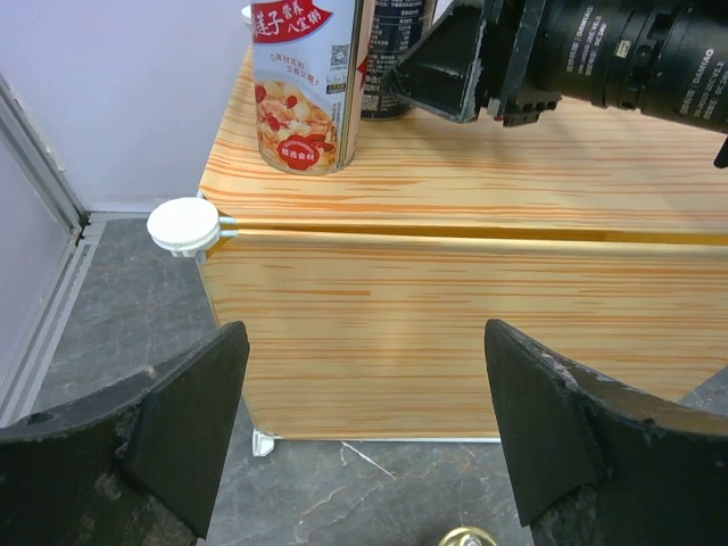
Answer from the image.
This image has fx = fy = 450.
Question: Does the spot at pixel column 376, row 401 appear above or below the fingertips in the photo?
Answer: below

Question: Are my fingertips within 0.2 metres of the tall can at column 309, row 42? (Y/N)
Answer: Y

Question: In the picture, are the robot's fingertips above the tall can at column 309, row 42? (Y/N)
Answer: N

